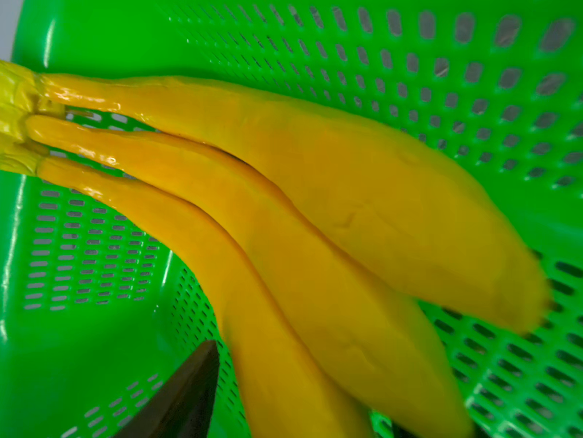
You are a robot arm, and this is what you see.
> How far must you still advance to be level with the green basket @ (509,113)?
2.0 centimetres
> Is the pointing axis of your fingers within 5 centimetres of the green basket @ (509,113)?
No
